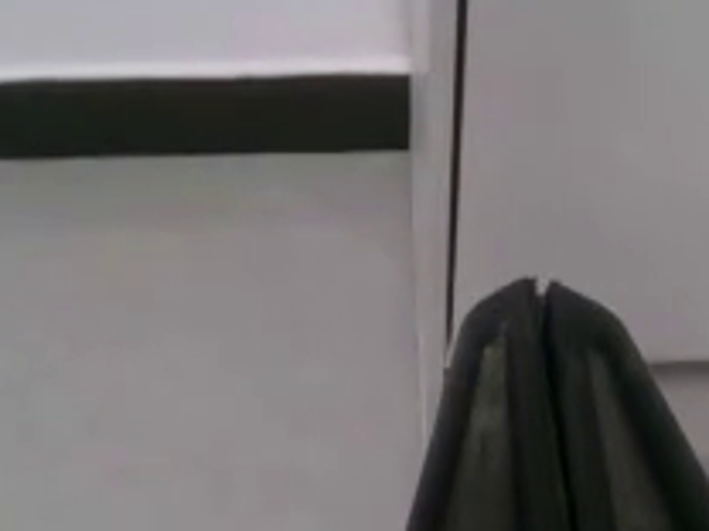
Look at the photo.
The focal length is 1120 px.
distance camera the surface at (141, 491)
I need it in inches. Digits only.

29.3

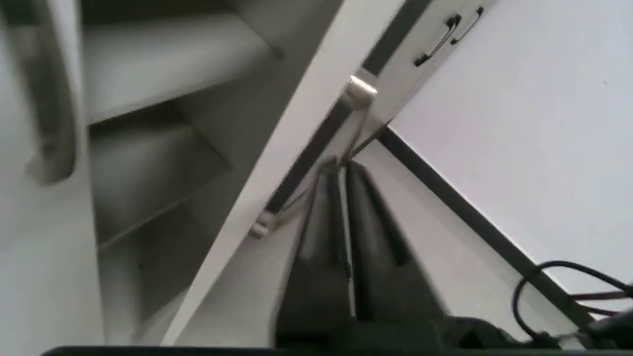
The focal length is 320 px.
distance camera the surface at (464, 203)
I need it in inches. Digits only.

50.4

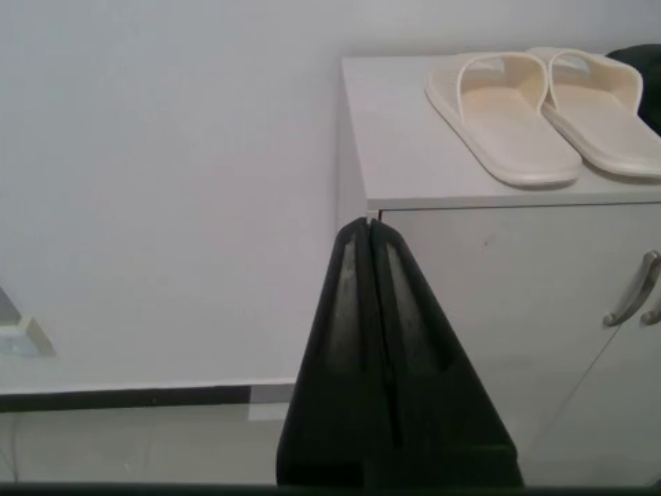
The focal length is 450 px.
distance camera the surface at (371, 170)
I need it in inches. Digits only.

14.2

